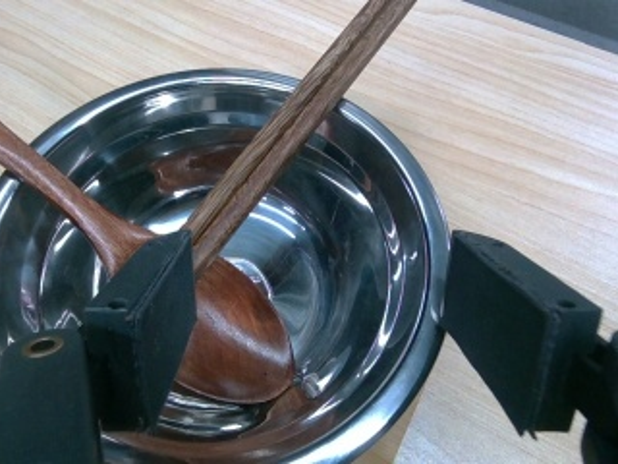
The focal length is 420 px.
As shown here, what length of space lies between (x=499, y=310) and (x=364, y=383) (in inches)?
1.66

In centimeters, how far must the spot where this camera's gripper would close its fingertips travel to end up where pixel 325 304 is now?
4.4

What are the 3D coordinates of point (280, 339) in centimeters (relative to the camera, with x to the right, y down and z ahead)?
(-0.9, 3.5, 13.6)

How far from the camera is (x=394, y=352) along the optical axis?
0.354ft

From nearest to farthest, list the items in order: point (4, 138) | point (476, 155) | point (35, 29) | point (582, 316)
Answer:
point (582, 316)
point (4, 138)
point (476, 155)
point (35, 29)

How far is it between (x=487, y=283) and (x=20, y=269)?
0.119 m

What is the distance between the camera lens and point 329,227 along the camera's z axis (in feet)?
0.511

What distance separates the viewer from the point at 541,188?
19.9 centimetres

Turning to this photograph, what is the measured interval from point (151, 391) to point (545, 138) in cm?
21.8

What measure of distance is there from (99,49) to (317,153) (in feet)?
0.526

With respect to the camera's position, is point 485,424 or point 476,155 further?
point 476,155

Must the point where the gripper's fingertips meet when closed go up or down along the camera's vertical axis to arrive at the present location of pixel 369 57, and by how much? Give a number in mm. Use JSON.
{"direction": "up", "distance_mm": 67}

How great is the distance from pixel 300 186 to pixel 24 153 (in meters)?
0.091

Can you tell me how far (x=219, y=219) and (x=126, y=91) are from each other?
0.257 feet

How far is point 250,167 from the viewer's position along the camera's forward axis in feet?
0.336

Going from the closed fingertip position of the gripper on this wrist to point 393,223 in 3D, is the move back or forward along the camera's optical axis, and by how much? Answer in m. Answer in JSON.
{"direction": "forward", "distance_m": 0.021}

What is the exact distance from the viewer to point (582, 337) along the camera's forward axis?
0.222 feet

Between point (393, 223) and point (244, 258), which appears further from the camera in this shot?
point (244, 258)

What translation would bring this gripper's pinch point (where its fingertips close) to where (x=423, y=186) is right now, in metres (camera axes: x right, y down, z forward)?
(0.033, -0.020, 0.017)

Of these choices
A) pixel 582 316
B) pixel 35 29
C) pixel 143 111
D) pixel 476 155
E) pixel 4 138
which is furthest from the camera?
pixel 35 29

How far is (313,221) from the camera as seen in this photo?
16.0cm

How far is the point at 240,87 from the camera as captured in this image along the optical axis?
0.150m

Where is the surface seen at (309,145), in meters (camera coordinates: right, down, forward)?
(0.000, -0.031, 0.152)

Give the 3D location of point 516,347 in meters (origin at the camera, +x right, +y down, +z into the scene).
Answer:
(0.036, 0.020, 0.075)

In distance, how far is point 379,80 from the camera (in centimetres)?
22.9

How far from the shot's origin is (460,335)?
0.096m

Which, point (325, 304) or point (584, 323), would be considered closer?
point (584, 323)
